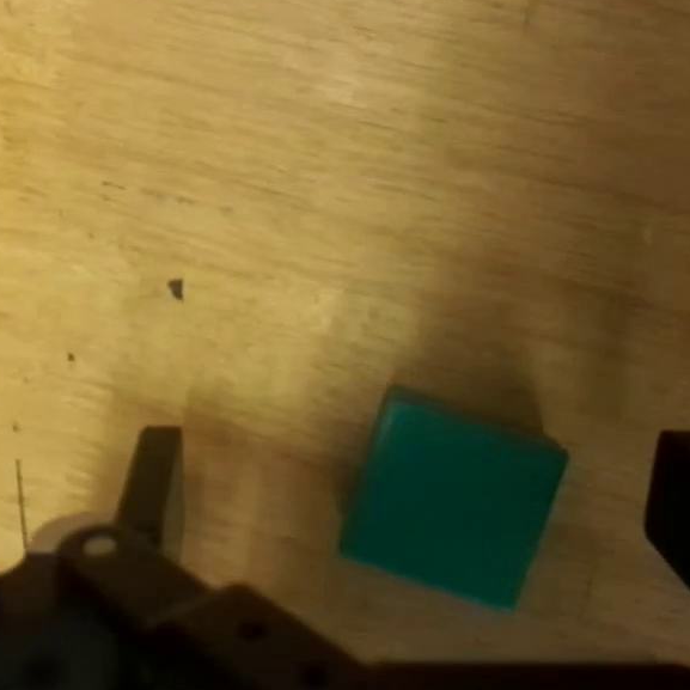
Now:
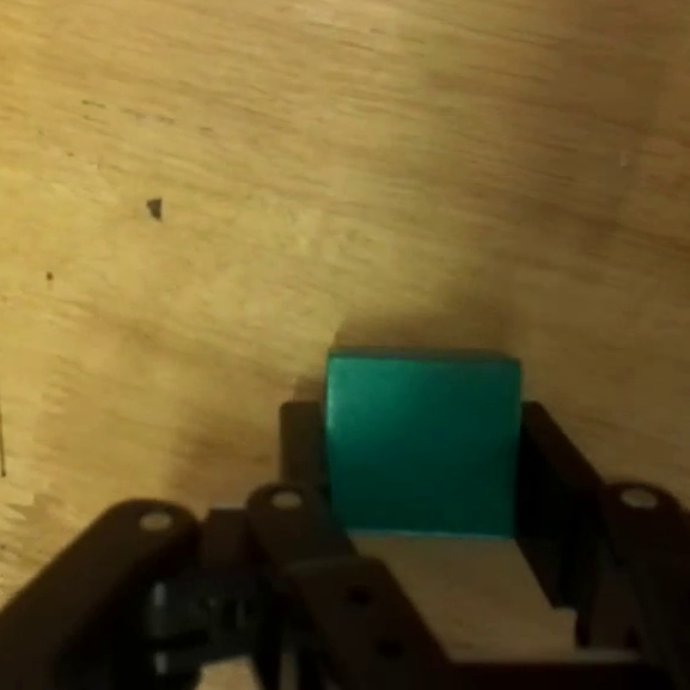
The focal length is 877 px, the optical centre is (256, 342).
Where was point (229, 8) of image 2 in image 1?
[247, 90]
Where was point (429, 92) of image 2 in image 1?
[449, 171]
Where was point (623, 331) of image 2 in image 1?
[650, 408]
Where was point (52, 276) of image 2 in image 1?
[73, 357]
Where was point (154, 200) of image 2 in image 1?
[176, 280]
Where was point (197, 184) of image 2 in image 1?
[219, 264]
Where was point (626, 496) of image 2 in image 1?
on the gripper
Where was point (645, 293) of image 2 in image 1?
[671, 370]
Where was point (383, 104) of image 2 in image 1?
[404, 183]
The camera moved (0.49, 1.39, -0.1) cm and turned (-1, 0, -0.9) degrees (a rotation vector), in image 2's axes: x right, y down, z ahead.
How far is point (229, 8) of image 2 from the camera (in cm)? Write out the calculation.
In image 1: (247, 90)
Lens distortion: small
With the camera's turn undone = (247, 90) rotated by (1, 0, 0.9) degrees = (251, 73)
Parallax in y = 73 - 8 = 65 px
Pixels from centre = 73 - 342 = -269 px
Depth = (focal length · move down - pixels from centre · move ahead) / parallax = (877 · 1.39 - (-269) · (-0.1)) / 65 = (1219.03 - 26.9) / 65 = 1192.13 / 65 = 18.3 cm
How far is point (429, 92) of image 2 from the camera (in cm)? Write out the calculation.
In image 1: (449, 171)
Lens distortion: small
With the camera's turn undone = (449, 171) rotated by (1, 0, 0.9) degrees = (452, 158)
Parallax in y = 158 - 92 = 66 px
Pixels from centre = 158 - 342 = -184 px
Depth = (focal length · move down - pixels from centre · move ahead) / parallax = (877 · 1.39 - (-184) · (-0.1)) / 66 = (1219.03 - 18.4) / 66 = 1200.63 / 66 = 18.2 cm
